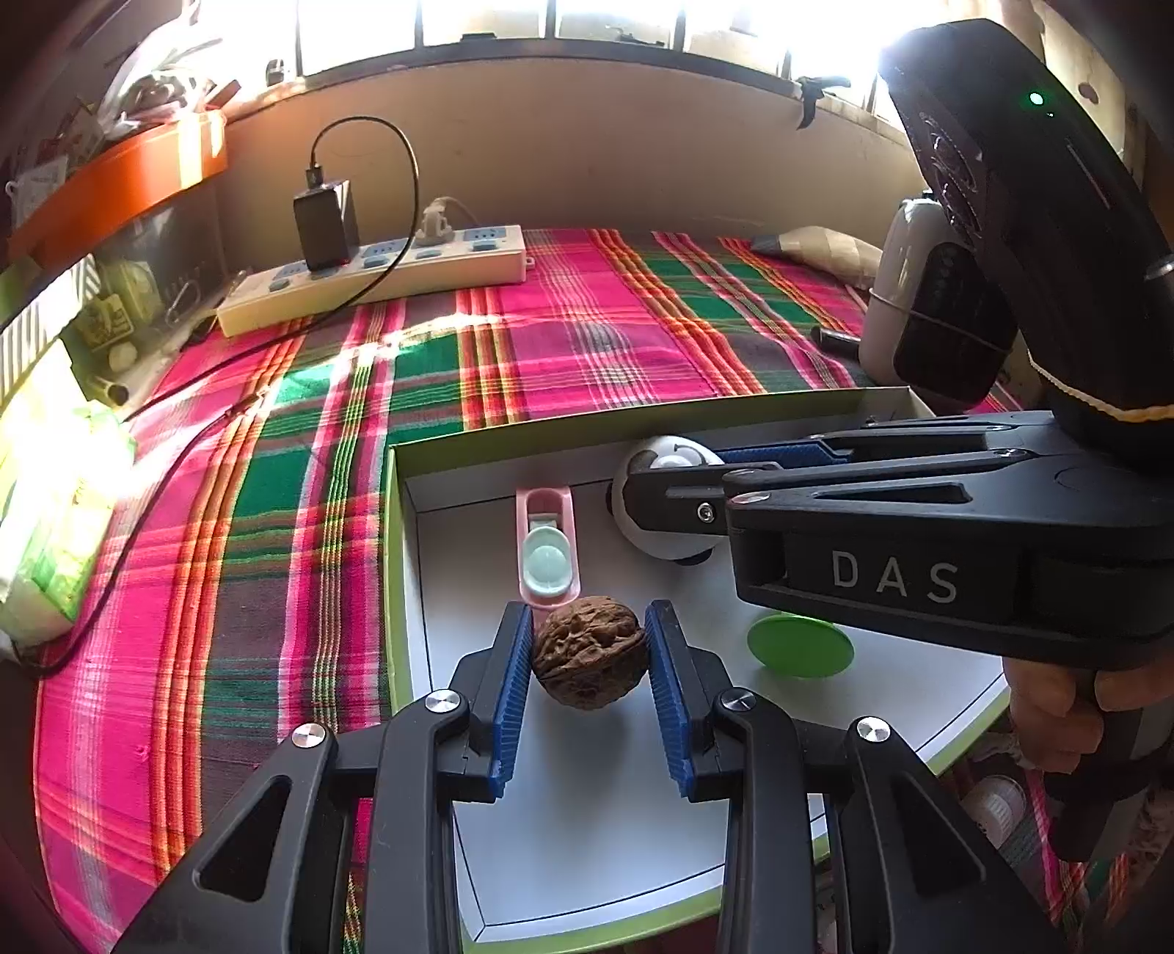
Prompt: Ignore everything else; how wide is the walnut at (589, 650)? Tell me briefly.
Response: For the walnut at (589, 650), the width is 0.029 meters.

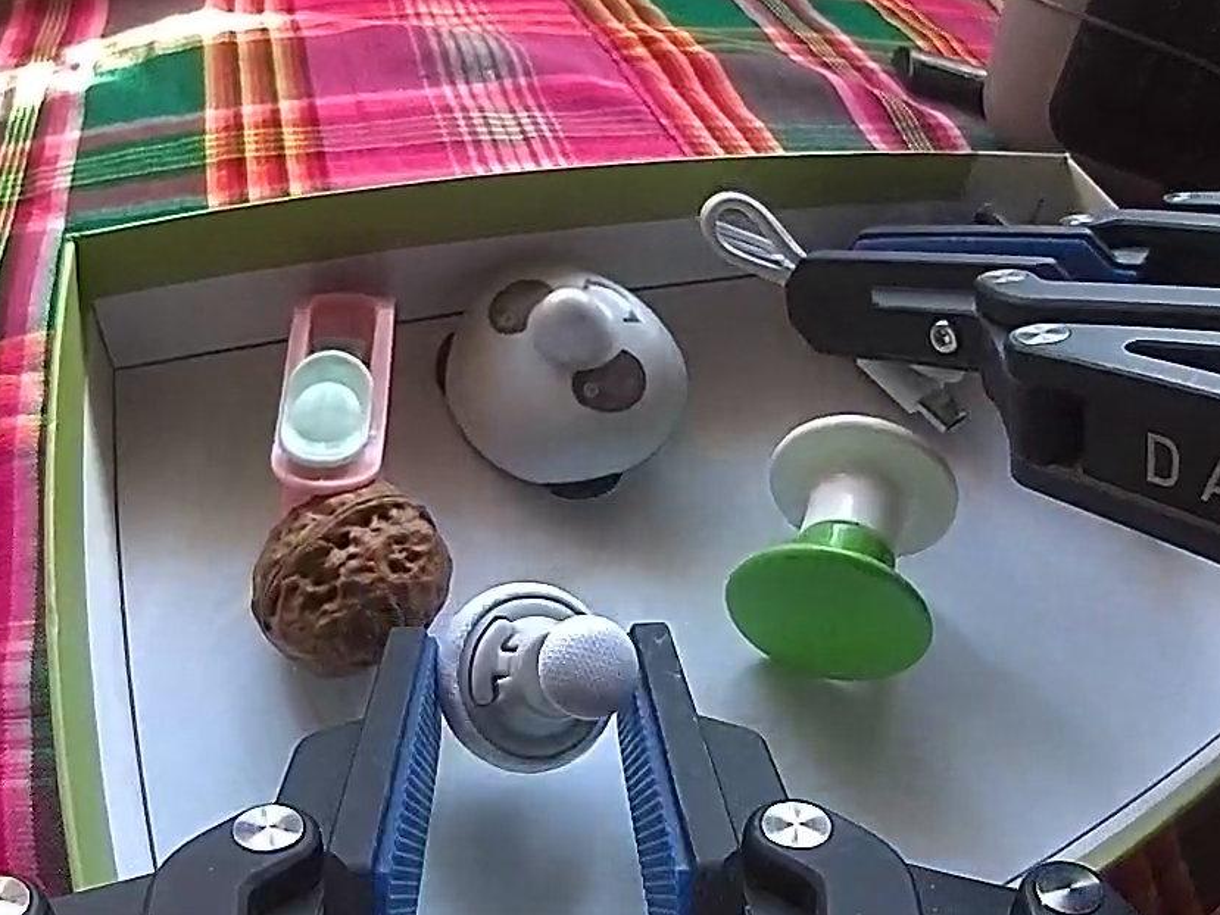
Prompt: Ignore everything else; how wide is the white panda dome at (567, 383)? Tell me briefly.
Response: For the white panda dome at (567, 383), the width is 0.043 meters.

